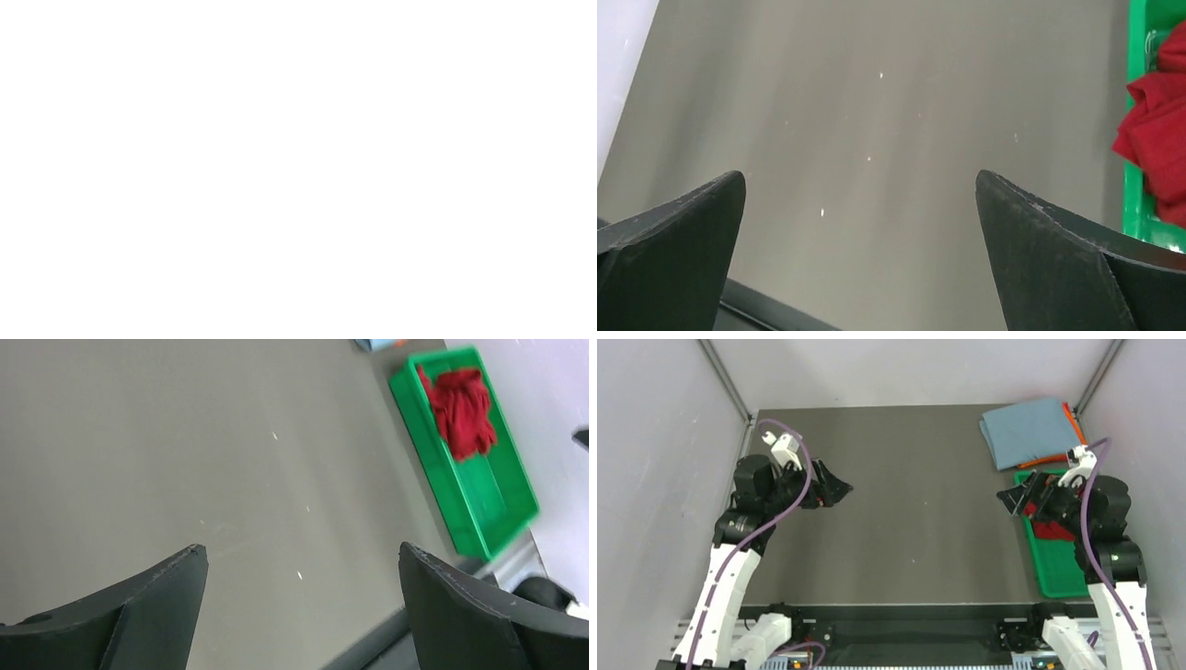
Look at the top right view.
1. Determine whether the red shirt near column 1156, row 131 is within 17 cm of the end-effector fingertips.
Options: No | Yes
No
